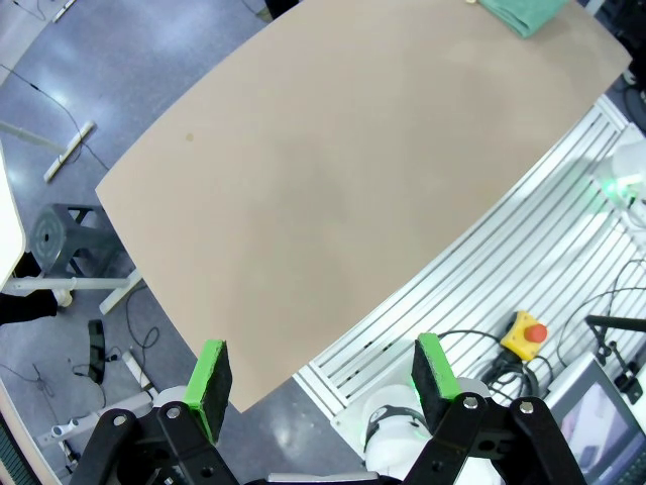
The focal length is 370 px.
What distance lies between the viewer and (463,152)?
61.4 cm

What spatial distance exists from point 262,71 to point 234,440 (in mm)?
1556

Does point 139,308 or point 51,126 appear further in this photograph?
point 51,126

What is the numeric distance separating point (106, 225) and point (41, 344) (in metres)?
0.950

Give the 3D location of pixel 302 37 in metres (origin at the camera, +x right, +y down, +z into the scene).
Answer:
(-0.042, -0.445, 0.685)

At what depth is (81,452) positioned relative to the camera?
167.2 centimetres

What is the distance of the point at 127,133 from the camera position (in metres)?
1.767

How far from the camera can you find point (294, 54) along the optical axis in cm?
68.4

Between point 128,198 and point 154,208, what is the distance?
80 millimetres

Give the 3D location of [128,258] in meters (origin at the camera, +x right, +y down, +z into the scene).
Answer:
(-0.981, 0.045, 1.685)

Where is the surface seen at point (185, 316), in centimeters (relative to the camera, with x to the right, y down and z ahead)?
(-26.6, 13.1, 67.1)

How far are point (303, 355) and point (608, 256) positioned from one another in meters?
0.723

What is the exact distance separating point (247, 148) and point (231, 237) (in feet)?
0.577

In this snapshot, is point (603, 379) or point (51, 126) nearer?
point (603, 379)

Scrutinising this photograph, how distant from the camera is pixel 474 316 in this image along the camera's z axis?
28.20 inches

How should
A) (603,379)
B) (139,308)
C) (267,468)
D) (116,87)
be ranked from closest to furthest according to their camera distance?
(603,379) < (267,468) < (139,308) < (116,87)

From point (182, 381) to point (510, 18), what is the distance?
1.820 metres

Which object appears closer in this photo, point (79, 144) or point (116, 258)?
point (116, 258)

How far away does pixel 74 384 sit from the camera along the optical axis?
1690 millimetres

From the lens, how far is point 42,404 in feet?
5.708

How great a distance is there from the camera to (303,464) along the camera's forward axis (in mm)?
1486

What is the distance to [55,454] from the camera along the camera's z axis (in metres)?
1.692

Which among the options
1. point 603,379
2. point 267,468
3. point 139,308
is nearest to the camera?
point 603,379
